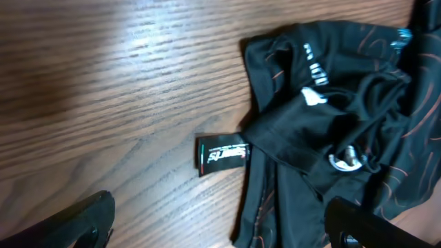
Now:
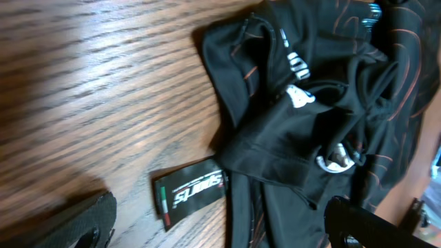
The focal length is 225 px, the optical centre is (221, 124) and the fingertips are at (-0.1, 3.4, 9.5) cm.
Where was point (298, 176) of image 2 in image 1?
[307, 163]
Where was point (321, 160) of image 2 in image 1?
[332, 158]
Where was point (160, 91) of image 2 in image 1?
[212, 78]
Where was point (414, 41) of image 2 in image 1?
[439, 67]
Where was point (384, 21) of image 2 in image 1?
[413, 45]
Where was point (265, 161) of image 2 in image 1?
[280, 145]
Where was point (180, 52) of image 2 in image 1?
[230, 54]
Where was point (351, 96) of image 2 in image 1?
[358, 104]
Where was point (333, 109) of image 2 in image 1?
[347, 115]
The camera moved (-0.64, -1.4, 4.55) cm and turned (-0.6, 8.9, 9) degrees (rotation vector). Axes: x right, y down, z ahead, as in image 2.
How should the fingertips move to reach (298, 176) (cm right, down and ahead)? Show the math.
Match in image 1: (307, 163)
Lens distortion: small
Corrected for the turn = (307, 163) rotated by (0.6, -8.9, -9) degrees = (273, 148)
Shift in y = 148 − 176 = -28 px
Pixels from centre = 148 − 124 = 24 px
Depth = (focal length × move down − pixels from centre × move ahead) ÷ shift = (225 × (-1.4) − 24 × 4.55) ÷ (-28) = (-315 − 109.2) ÷ (-28) = -424.2 ÷ (-28) = 15.2 cm
Right of the camera = (x − centre x) × depth ÷ focal length = (298 − 221) × 15.2 ÷ 225 = 5.2 cm
Down from the camera = (y − centre y) × depth ÷ focal length = (176 − 124) × 15.2 ÷ 225 = 3.5 cm
From the fingertips = (right, down, depth) − fingertips = (5.2, 3.5, 15.2) − (-0.1, 3.4, 9.5) = (5.3, 0.1, 5.7) cm
If I closed now, would that point be between the fingertips? no
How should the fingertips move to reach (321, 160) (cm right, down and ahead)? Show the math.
Match in image 1: (332, 158)
Lens distortion: small
Corrected for the turn = (332, 158) rotated by (0.6, -8.9, -9) degrees = (295, 140)
Shift in x = 295 − 321 = -26 px
Pixels from centre = 295 − 221 = 74 px
Depth = (focal length × move right − pixels from centre × move ahead) ÷ shift = (225 × (-0.64) − 74 × 4.55) ÷ (-26) = (-144 − 336.7) ÷ (-26) = -480.7 ÷ (-26) = 18.5 cm
Right of the camera = (x − centre x) × depth ÷ focal length = (321 − 221) × 18.5 ÷ 225 = 8.2 cm
Down from the camera = (y − centre y) × depth ÷ focal length = (160 − 124) × 18.5 ÷ 225 = 3.0 cm
From the fingertips = (right, down, depth) − fingertips = (8.2, 3.0, 18.5) − (-0.1, 3.4, 9.5) = (8.3, -0.4, 9.0) cm
If I closed now, would that point be between the fingertips? no
